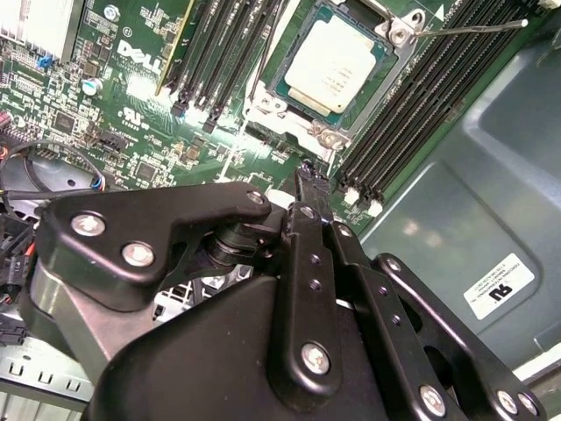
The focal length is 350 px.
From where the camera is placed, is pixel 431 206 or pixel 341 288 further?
pixel 431 206

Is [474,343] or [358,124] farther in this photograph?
[358,124]

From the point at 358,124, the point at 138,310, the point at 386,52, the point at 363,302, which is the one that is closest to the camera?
the point at 138,310

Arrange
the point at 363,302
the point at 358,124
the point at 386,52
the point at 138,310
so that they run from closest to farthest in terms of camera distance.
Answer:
1. the point at 138,310
2. the point at 363,302
3. the point at 386,52
4. the point at 358,124

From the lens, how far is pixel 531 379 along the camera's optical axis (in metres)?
0.12

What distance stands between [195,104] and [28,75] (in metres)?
0.10

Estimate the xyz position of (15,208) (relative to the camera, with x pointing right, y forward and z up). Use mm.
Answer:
(-196, 255, 0)

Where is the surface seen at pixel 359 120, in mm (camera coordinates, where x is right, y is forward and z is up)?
(52, 223, 57)

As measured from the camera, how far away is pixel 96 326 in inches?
2.50

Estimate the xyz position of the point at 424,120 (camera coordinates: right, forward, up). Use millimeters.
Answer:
(93, 221, 57)

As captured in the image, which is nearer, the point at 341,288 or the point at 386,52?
the point at 341,288

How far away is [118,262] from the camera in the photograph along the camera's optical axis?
0.215 ft

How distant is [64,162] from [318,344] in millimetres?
243

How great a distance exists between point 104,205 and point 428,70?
199mm

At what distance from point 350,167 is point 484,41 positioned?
105mm

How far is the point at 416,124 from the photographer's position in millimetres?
223

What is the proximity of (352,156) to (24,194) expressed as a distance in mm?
223

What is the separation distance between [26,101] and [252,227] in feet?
0.65

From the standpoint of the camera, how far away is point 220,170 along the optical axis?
244 millimetres

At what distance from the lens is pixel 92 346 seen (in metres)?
0.06

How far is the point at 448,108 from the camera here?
0.22m

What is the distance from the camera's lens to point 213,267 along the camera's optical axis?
0.358 ft

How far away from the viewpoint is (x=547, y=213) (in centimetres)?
14.6
